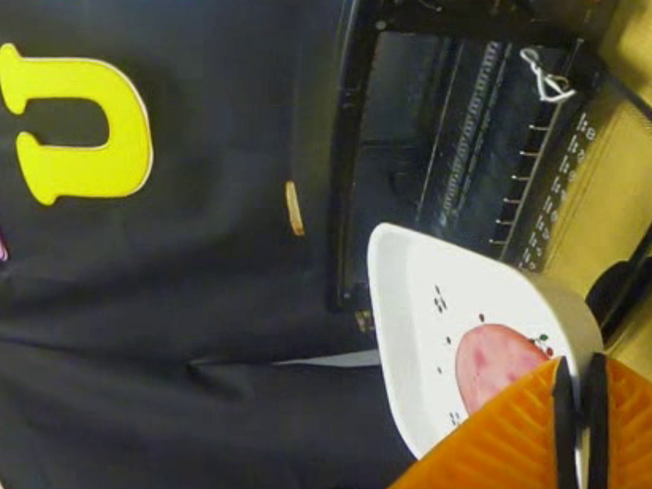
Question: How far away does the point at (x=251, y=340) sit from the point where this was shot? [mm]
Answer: 1229 mm.

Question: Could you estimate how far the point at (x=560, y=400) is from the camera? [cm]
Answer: Approximately 11.8 cm.

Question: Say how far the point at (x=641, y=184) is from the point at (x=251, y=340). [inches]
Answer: ~42.0 in

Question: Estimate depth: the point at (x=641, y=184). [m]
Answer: I'd say 0.297 m.

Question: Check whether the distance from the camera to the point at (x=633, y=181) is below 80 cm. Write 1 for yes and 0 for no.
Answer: 1

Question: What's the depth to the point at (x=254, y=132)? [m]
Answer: I'd estimate 0.857 m.

